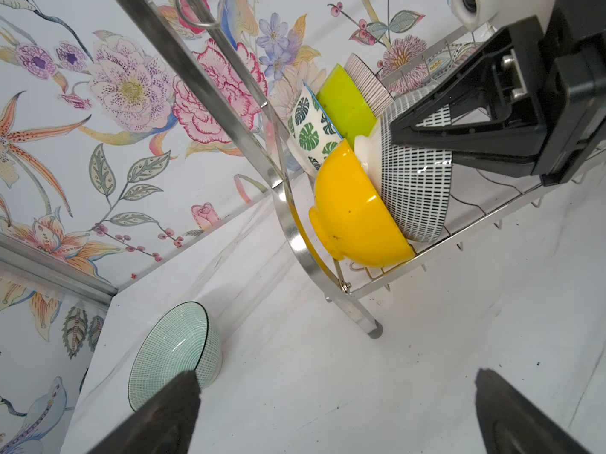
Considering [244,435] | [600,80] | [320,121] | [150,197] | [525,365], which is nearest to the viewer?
[600,80]

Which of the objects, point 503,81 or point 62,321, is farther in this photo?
point 62,321

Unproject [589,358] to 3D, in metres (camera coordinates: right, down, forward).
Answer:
(0.205, 0.089, 0.182)

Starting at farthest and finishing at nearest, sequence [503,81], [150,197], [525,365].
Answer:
[150,197] → [525,365] → [503,81]

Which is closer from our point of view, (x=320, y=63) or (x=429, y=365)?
(x=429, y=365)

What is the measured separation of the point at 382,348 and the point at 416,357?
1.34 inches

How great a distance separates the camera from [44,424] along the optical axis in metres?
0.51

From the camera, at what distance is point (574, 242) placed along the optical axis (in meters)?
0.22

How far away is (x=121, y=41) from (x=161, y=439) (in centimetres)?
48.4

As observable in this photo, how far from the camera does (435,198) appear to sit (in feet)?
0.57

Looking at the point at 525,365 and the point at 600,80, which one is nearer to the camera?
the point at 600,80

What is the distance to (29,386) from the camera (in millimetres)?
514

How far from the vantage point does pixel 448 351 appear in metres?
0.24

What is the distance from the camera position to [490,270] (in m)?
0.25

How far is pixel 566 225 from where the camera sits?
23.4cm

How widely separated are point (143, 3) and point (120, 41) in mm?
332

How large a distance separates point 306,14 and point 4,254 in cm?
61.8

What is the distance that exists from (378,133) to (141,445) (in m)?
0.19

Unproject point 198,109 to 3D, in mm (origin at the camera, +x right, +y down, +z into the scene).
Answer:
(-163, -175, 483)

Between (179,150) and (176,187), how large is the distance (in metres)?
0.07

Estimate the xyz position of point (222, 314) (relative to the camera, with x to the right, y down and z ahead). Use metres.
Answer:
(-0.109, 0.115, 0.421)

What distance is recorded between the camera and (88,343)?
0.61 m

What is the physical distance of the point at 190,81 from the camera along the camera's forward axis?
181mm
